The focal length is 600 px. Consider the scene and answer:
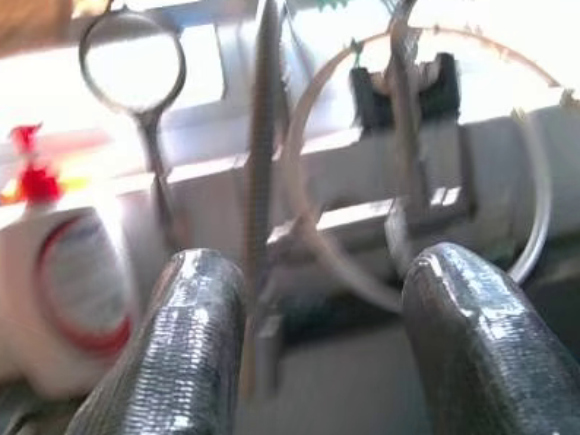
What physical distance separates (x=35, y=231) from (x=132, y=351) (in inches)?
13.54

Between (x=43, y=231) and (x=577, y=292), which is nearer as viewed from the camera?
(x=43, y=231)

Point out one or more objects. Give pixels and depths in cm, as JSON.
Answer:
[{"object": "faucet hoses", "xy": [409, 156], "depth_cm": 44.6}]

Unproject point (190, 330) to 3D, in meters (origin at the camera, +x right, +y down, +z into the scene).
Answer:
(-0.012, 0.014, 0.071)

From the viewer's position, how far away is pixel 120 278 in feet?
1.362

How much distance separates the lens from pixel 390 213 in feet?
1.438

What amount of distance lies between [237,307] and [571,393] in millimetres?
47

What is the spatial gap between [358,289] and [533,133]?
0.221m

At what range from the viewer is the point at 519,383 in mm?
62

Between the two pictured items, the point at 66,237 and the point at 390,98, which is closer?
the point at 66,237

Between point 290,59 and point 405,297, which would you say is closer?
point 405,297

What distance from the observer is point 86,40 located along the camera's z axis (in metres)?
0.425

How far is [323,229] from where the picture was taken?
1.417 feet

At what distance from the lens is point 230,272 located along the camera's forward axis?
95mm

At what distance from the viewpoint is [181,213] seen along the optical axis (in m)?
0.453

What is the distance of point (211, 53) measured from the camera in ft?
1.533

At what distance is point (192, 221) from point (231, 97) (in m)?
0.106

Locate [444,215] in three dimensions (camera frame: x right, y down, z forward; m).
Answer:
(0.120, -0.002, 0.452)
